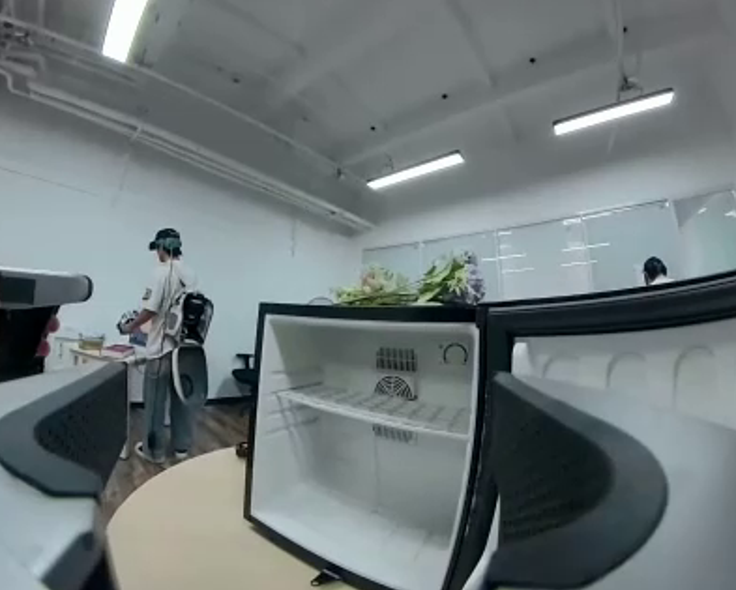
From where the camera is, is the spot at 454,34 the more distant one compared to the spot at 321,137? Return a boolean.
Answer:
false
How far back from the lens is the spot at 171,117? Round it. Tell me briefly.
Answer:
The spot at 171,117 sits about 8ft away.
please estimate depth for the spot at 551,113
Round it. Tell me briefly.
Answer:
Roughly 10ft.
